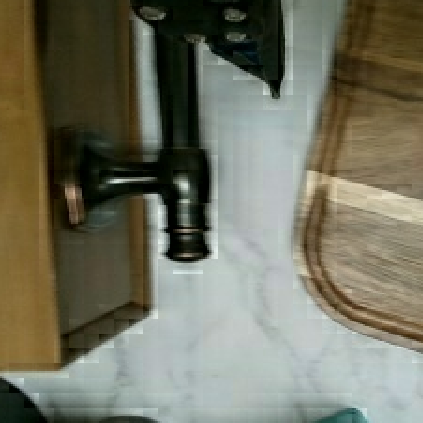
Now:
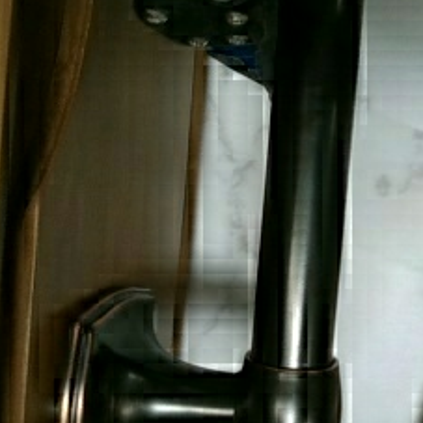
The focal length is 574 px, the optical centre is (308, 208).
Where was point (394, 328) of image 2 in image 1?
[271, 165]
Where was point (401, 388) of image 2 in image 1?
[281, 199]
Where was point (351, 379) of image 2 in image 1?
[251, 199]
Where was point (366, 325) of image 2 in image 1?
[255, 166]
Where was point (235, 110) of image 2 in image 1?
hidden
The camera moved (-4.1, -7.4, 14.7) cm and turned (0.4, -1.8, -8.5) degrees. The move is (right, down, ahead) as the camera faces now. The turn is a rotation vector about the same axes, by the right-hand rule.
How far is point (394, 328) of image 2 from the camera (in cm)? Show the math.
In image 1: (271, 165)
Lens distortion: small
Corrected for the turn = (271, 165) rotated by (-0.4, 1.8, 8.5) degrees = (295, 165)
Shift in y = 165 - 328 = -163 px
Pixels from centre = 165 - 208 = -43 px
Depth = (focal length * move down - pixels from centre * move ahead) / shift = (574 * (-7.4) - (-43) * 14.7) / (-163) = (-4247.6 - (-632.1)) / (-163) = -3615.5 / (-163) = 22.2 cm
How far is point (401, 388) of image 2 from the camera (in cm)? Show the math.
In image 1: (281, 199)
Lens distortion: small
Corrected for the turn = (281, 199) rotated by (-0.4, 1.8, 8.5) degrees = (300, 200)
Shift in y = 200 - 388 = -188 px
Pixels from centre = 200 - 208 = -8 px
Depth = (focal length * move down - pixels from centre * move ahead) / shift = (574 * (-7.4) - (-8) * 14.7) / (-188) = (-4247.6 - (-117.6)) / (-188) = -4130 / (-188) = 22.0 cm
